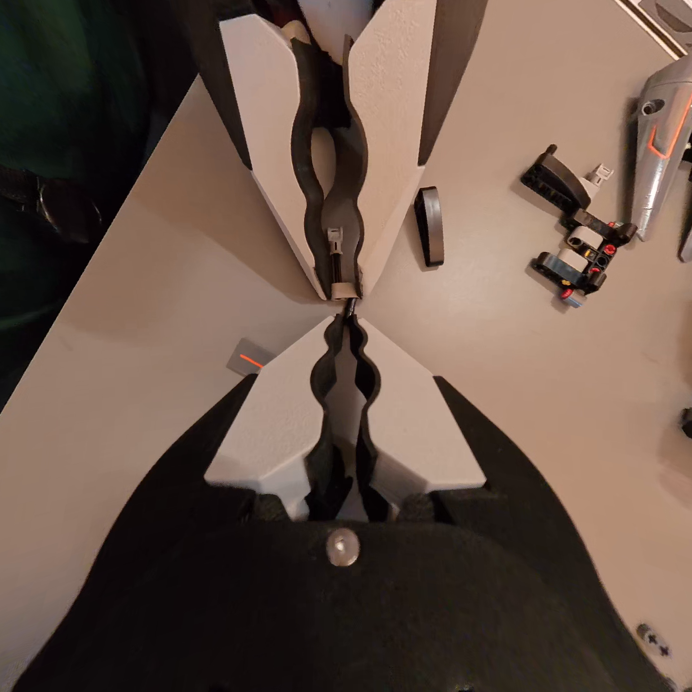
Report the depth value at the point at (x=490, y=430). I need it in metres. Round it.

0.08 m.

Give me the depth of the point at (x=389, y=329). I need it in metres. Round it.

0.16 m.

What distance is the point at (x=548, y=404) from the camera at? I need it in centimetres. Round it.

16 cm.

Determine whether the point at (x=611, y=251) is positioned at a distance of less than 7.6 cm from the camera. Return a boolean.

False

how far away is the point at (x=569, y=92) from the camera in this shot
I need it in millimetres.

175 mm.

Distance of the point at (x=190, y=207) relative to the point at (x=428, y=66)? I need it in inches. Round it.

5 in.

